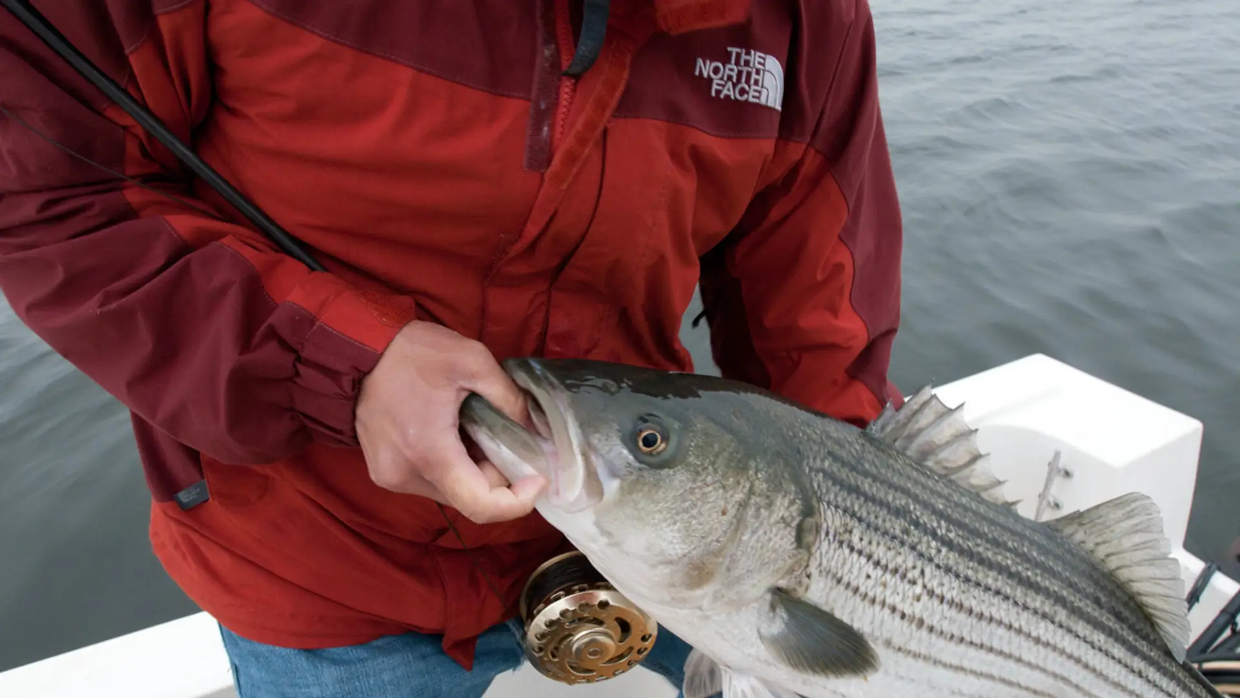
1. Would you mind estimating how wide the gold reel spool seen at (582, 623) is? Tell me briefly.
About 10.0cm, judging by the image.
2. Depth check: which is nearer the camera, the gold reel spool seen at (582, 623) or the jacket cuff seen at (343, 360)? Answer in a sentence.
It looks like the jacket cuff is nearer.
